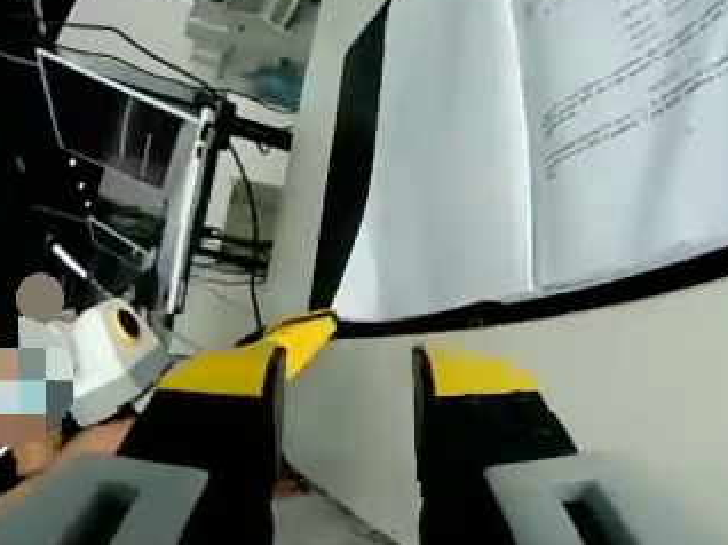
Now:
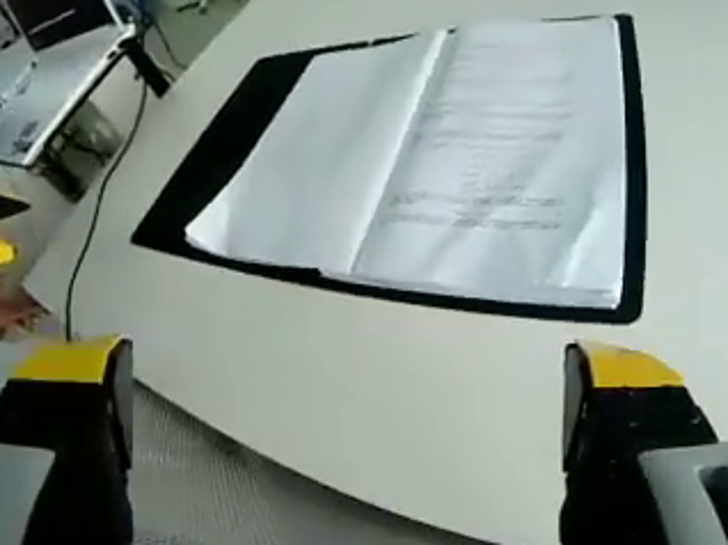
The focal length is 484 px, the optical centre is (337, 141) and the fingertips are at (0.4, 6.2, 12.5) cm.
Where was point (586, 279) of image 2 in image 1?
out of view
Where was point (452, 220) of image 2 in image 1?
[649, 108]
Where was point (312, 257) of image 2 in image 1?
[478, 282]
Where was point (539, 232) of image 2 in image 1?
out of view
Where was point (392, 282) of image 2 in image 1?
[606, 273]
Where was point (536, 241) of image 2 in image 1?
out of view
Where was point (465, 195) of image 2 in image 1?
[645, 50]
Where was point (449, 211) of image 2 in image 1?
[637, 94]
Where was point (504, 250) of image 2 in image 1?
out of view
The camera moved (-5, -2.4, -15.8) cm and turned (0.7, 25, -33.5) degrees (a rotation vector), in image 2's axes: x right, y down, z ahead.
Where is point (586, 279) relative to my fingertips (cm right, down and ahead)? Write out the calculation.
Match in image 1: out of view, so can't triangulate
Depth by eye ≈ 25.0 cm
Right of the camera ≈ 14.6 cm
Down from the camera ≈ 8.1 cm
From the fingertips = (right, down, depth) - fingertips = (14.6, 8.1, 25.0) - (0.4, 6.2, 12.5) = (14.2, 1.9, 12.5) cm
Would closing now pinch that exact spot? no
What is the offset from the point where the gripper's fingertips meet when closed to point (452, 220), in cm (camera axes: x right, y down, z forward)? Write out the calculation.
Match in image 1: (649, 108)
Lens distortion: too large to triangulate
Depth by eye ≈ 32.8 cm
Right of the camera ≈ 8.0 cm
Down from the camera ≈ 5.6 cm
From the fingertips = (right, down, depth) - fingertips = (8.0, 5.6, 32.8) - (0.4, 6.2, 12.5) = (7.6, -0.6, 20.3) cm
Would closing now pinch that exact spot? no
